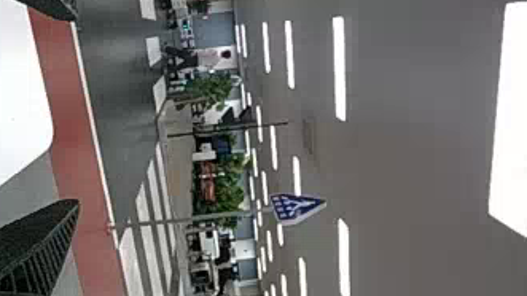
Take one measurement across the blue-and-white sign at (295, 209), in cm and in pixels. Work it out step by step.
Real size: about 42.7 cm
Endpoints: (273, 209), (320, 209)
Size in pixels = 320 - 273 = 47 px
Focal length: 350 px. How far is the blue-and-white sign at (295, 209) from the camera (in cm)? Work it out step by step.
Distance = focal length * real size / size in pixels = 350 * 42.7 / 47 = 318.0 cm
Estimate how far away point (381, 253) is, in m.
3.788
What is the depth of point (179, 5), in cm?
1121.3
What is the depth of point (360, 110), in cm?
385.5
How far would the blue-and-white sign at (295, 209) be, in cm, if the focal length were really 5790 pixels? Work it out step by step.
Distance = focal length * real size / size in pixels = 5790 * 42.7 / 47 = 5260.3 cm
